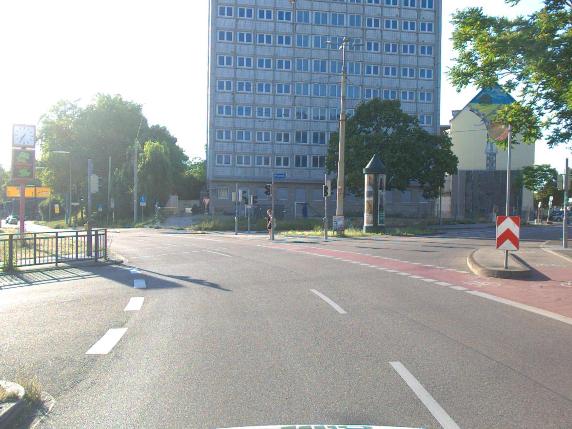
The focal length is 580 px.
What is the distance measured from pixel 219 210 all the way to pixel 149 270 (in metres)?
51.0

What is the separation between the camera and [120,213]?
7695 centimetres

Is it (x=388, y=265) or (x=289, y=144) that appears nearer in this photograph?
(x=388, y=265)

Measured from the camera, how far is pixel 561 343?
6748 millimetres

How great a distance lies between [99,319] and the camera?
8.61 m

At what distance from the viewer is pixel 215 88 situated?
66746 mm

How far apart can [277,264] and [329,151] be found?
137 ft

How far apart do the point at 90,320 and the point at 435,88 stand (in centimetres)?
6775

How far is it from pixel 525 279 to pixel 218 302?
688 centimetres

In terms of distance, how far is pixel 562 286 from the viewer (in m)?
11.3

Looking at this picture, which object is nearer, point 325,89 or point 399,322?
point 399,322

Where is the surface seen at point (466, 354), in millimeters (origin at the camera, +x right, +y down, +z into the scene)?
(1999, 1478, 6358)

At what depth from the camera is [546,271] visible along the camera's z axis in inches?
544

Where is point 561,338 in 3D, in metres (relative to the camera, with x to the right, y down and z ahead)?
(3.37, 1.44, 7.00)

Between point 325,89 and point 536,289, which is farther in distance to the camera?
point 325,89

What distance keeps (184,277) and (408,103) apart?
60.9m

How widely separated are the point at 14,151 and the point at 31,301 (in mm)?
18026

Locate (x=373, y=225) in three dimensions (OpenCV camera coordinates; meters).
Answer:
(6.11, 0.69, 40.08)

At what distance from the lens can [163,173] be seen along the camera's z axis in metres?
67.9

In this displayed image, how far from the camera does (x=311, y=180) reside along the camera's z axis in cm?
6816

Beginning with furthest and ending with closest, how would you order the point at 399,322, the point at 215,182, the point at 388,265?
the point at 215,182, the point at 388,265, the point at 399,322

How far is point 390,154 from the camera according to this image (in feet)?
164

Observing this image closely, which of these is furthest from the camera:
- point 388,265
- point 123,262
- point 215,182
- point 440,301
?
point 215,182
